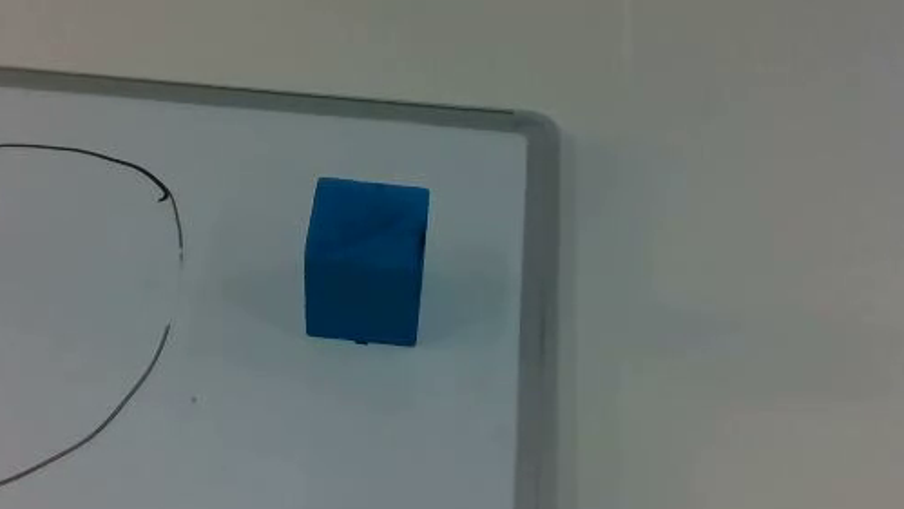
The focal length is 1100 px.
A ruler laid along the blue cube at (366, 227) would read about 0.07 m.
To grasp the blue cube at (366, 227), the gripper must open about 0.05 m.
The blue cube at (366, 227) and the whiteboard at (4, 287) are 0.17 m apart.
